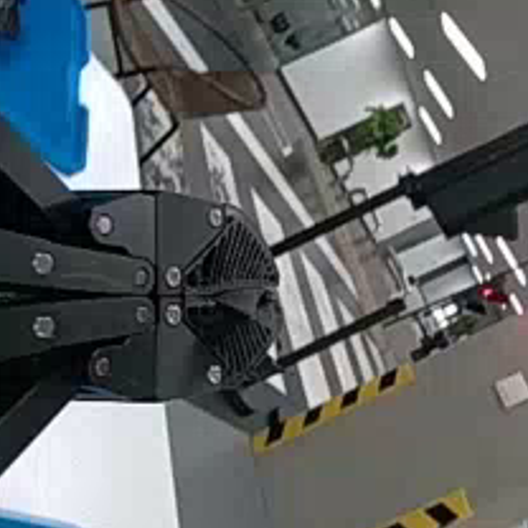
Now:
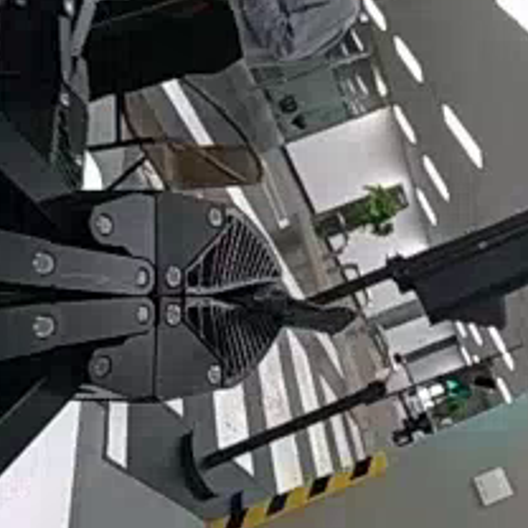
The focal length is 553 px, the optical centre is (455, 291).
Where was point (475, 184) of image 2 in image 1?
[480, 97]
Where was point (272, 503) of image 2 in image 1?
[308, 416]
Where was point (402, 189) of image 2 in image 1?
[404, 107]
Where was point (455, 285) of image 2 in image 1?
[469, 198]
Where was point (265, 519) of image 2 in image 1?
[302, 429]
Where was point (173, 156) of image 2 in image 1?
[176, 84]
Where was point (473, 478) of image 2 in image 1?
[494, 383]
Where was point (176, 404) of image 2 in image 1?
hidden
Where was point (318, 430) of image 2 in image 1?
[340, 349]
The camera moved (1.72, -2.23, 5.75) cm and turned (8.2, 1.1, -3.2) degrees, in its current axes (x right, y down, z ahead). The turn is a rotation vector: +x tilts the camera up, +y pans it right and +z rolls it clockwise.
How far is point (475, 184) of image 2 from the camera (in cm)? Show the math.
Match in image 1: (480, 97)
Lens distortion: small
Corrected for the turn = (480, 97) rotated by (-8.2, -1.1, 3.2) degrees = (477, 184)
Disparity in x = 477 - 475 = 2 px, too small to triangulate
Depth ~ 722.8 cm
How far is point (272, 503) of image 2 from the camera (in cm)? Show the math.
Match in image 1: (308, 416)
Lens distortion: small
Corrected for the turn = (308, 416) rotated by (-8.2, -1.1, 3.2) degrees = (281, 494)
Disparity in x = 281 - 272 = 9 px, too small to triangulate
Depth ~ 233.1 cm
